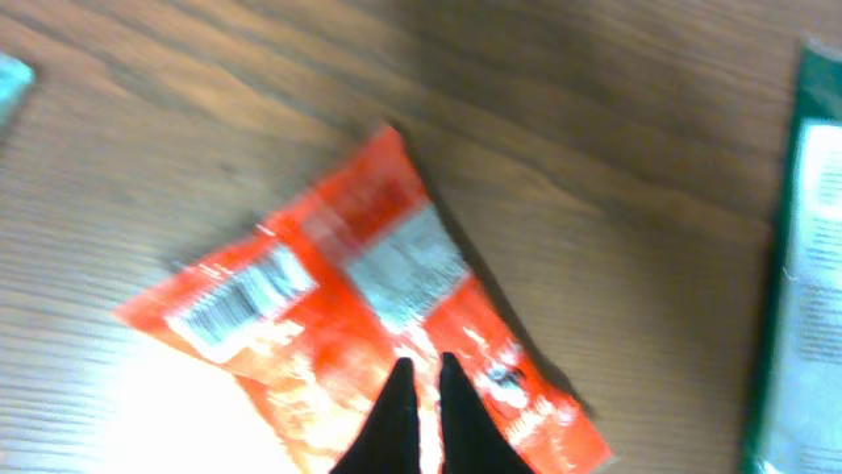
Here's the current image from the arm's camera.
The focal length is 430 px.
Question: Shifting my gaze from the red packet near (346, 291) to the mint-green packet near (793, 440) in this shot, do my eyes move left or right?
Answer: right

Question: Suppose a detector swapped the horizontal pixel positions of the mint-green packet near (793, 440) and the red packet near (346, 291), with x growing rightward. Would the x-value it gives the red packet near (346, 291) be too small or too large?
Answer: too large

